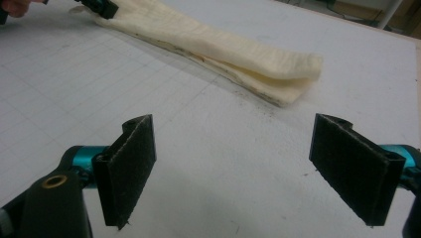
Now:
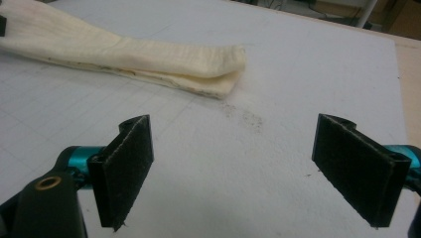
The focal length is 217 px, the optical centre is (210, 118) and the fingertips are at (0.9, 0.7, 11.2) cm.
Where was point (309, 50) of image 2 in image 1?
[326, 46]
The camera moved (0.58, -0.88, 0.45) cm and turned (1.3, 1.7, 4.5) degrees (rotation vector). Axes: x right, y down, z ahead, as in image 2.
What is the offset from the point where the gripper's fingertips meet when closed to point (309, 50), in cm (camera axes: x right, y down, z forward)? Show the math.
In image 1: (326, 46)
Lens distortion: small
Corrected for the turn = (326, 46) rotated by (-1.3, -1.7, -4.5) degrees = (311, 44)
Parallax in y = 44 - 50 = -6 px, too small to triangulate
Depth by eye ≈ 31.1 cm
Right of the camera ≈ 14.3 cm
Down from the camera ≈ -9.9 cm
From the fingertips = (right, down, depth) - fingertips = (14.3, -9.9, 31.1) - (0.9, 0.7, 11.2) = (13.4, -10.6, 19.9) cm
Is that point where the fingertips would close? no
